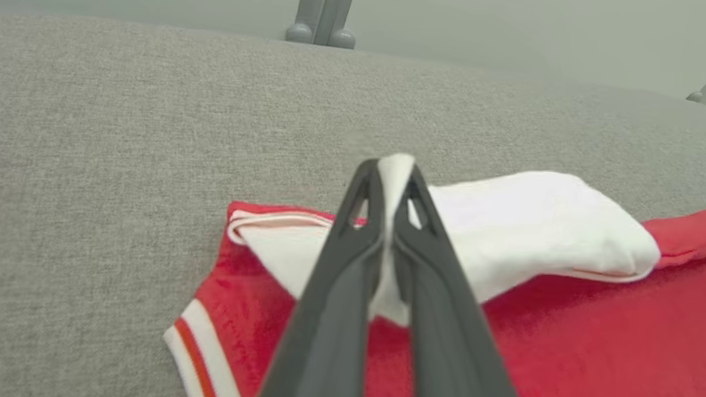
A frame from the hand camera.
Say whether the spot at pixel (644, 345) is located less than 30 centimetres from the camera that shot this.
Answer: yep
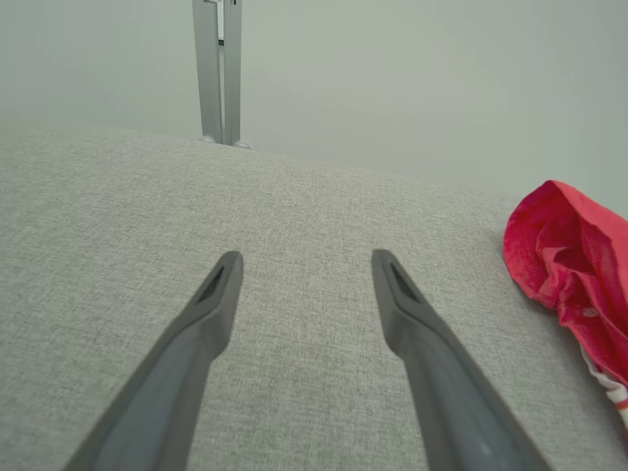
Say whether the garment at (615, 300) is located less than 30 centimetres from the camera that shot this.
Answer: yep
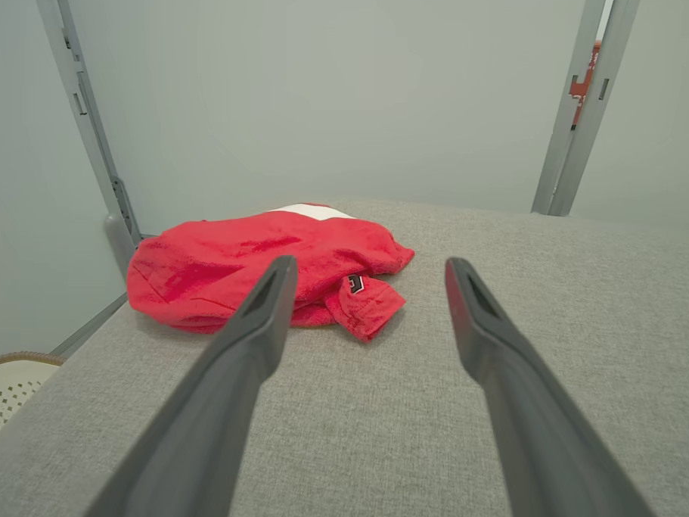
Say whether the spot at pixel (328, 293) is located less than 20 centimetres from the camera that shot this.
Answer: nope
